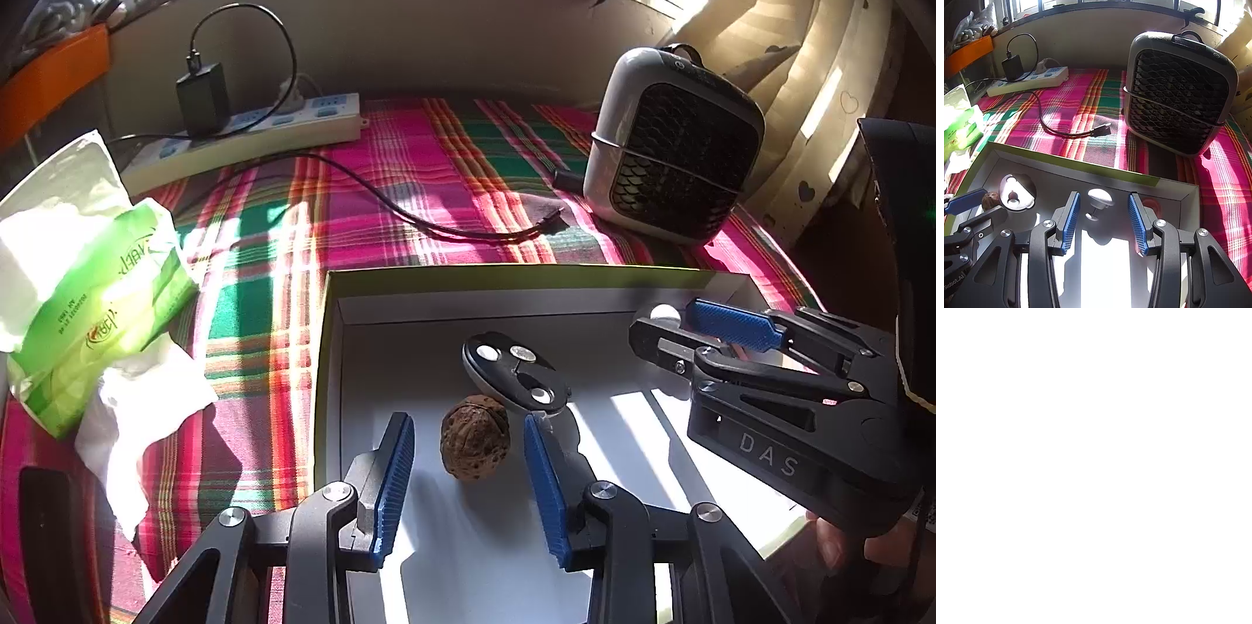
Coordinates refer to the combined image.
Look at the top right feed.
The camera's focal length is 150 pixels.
Question: For the log: distance between the pink-and-green plaid cloth located at (1066, 111) and the small heater located at (1179, 95)?
a. 6.9 in
b. 3.2 in
c. 1.5 in
d. 0.7 in
Answer: a.

Question: Depth of the small heater located at (1179, 95) from the viewer?
a. 6.4 in
b. 4.4 in
Answer: b.

Question: How far are the point at (1195, 97) and the small white knob located at (1100, 198) from each other?
a. 4.8 in
b. 2.4 in
Answer: a.

Question: Looking at this photo, what's the depth of the point at (1004, 196)?
a. 6.7 in
b. 2.2 in
c. 4.6 in
d. 3.1 in
Answer: c.

Question: I want to know how far the small white knob located at (1100, 198) is from the camera.
a. 4.5 in
b. 9.7 in
Answer: a.

Question: How far back from the lens is the point at (1051, 198)?
a. 3.1 in
b. 1.8 in
c. 5.5 in
Answer: c.

